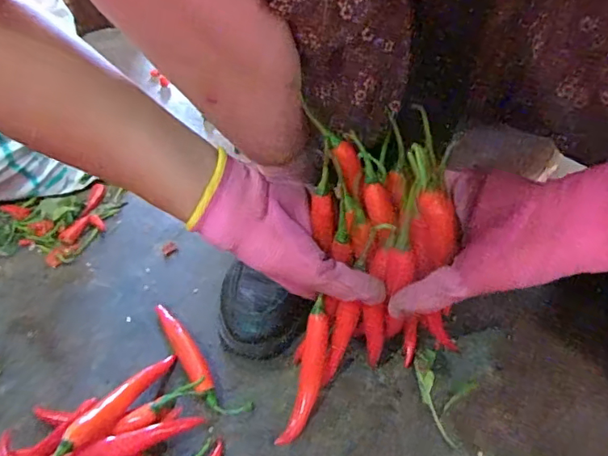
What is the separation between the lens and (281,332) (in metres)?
0.446

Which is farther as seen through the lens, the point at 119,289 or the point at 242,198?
the point at 119,289

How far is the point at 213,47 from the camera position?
1.118 ft

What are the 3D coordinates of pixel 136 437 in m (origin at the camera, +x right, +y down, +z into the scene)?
(-0.125, 0.155, 0.371)

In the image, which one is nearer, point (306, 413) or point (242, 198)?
point (242, 198)

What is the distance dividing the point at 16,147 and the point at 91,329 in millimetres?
279

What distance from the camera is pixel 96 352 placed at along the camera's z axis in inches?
18.47

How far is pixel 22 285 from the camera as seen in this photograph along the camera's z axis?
1.816 feet

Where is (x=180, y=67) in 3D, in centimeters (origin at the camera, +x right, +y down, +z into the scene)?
(-8.4, -10.9, 35.0)

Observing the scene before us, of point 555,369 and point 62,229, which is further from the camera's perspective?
point 62,229

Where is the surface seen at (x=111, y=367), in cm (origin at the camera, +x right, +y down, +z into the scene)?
(-17.3, 12.6, 45.3)

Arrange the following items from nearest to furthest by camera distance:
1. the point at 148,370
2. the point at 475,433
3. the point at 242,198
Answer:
the point at 242,198 → the point at 475,433 → the point at 148,370

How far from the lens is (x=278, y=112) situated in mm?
404

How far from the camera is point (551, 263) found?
0.982ft

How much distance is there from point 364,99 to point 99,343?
12.98 inches

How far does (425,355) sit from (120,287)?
315mm

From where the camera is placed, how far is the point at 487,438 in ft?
1.259

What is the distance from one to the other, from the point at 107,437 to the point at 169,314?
0.457 ft

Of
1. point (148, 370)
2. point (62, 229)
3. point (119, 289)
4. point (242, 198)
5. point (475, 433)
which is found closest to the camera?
point (242, 198)

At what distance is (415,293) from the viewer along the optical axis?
1.132 ft

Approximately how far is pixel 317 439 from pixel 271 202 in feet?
0.611

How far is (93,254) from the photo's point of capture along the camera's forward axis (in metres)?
0.577

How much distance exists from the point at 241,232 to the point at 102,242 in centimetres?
30.9
